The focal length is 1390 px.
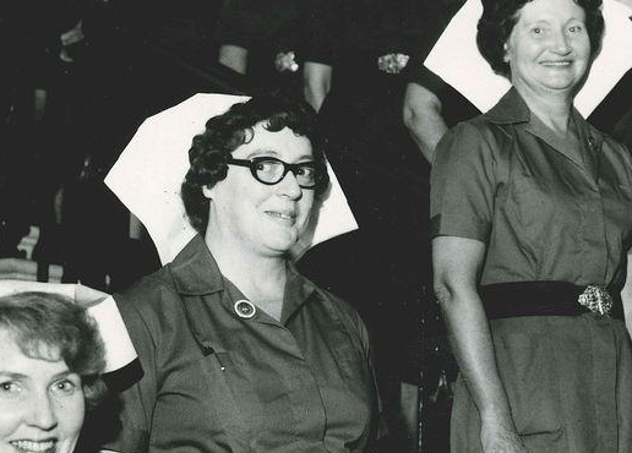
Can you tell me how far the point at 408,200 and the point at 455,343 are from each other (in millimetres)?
795

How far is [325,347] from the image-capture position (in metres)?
2.76

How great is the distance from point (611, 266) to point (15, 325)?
1.34m

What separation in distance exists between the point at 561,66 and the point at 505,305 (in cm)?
60

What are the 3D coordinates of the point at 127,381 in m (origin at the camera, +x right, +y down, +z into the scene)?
(-0.35, 0.29, 2.60)

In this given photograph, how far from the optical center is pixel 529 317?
299 centimetres

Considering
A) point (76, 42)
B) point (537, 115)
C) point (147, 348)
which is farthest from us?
point (76, 42)

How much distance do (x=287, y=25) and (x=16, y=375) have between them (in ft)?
8.08

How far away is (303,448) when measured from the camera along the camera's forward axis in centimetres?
258

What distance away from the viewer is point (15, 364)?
7.89 feet

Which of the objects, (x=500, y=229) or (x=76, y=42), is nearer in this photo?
(x=500, y=229)

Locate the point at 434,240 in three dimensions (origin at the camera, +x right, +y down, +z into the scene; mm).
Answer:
(263, 31, 3086)

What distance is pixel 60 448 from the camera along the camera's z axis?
95.5 inches

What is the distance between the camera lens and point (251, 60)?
15.4ft

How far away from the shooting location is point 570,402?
9.64 feet

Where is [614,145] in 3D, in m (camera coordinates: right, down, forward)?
(0.71, -0.19, 3.29)

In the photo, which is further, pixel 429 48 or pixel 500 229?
pixel 429 48

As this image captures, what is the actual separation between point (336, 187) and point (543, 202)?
456mm

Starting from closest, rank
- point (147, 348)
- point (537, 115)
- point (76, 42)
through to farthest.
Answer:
point (147, 348), point (537, 115), point (76, 42)

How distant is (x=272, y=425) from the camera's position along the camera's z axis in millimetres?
2577

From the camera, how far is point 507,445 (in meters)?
2.85

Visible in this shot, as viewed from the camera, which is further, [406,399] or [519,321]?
[406,399]

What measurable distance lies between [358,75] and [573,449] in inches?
71.9
